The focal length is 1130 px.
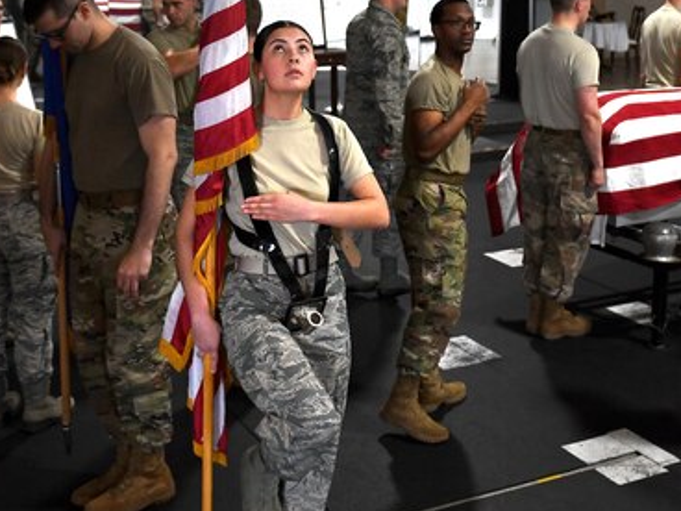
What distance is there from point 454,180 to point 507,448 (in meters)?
0.97

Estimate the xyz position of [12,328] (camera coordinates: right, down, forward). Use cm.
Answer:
(-119, 26, 432)

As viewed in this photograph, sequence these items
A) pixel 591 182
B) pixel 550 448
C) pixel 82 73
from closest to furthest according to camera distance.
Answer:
pixel 82 73, pixel 550 448, pixel 591 182

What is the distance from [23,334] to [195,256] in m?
1.68

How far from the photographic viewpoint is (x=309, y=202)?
278cm

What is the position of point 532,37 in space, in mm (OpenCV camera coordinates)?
(837, -953, 4853)

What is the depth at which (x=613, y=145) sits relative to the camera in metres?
4.92

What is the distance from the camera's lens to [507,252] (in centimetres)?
656

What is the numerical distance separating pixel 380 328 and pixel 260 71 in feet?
8.20

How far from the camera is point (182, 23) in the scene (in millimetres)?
5409

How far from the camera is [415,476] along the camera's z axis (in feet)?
12.6

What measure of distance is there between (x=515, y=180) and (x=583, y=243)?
1.66 ft

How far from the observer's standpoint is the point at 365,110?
5.58 m

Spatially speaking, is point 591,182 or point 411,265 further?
point 591,182

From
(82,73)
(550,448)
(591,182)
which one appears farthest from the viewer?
(591,182)

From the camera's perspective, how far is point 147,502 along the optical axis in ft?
12.0

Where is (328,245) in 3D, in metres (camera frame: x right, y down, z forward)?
(-0.03, -0.03, 2.90)

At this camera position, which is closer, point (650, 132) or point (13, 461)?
point (13, 461)

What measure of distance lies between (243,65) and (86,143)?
0.74 metres

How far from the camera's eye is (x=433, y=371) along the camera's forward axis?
4.17 m

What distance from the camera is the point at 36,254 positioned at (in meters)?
4.19

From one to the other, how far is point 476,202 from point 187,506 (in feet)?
15.7

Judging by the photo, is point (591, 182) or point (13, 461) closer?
point (13, 461)
